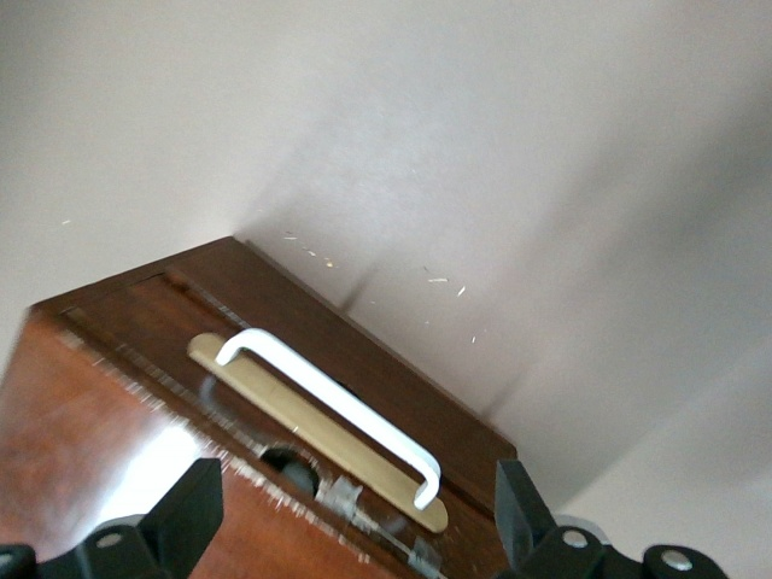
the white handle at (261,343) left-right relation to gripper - Left
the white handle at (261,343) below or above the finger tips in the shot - Above
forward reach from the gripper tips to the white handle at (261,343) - 13 cm
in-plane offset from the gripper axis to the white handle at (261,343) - Left by 7 cm, up by 2 cm
